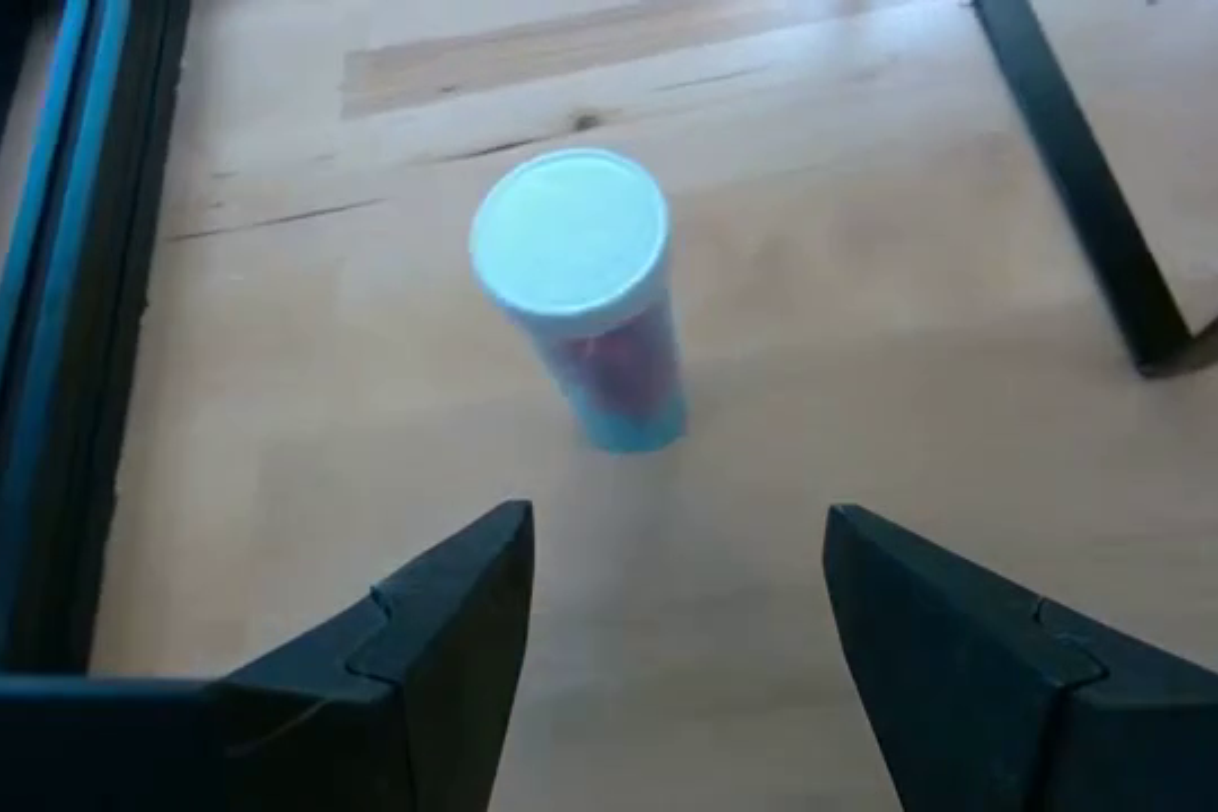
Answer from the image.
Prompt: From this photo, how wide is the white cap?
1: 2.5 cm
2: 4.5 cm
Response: 1: 2.5 cm

